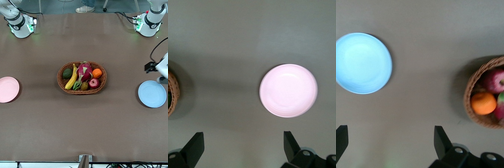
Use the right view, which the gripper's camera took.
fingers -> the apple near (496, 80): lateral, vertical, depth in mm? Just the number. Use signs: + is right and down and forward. [281, -36, 248]
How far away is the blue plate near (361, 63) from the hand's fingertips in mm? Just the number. 360
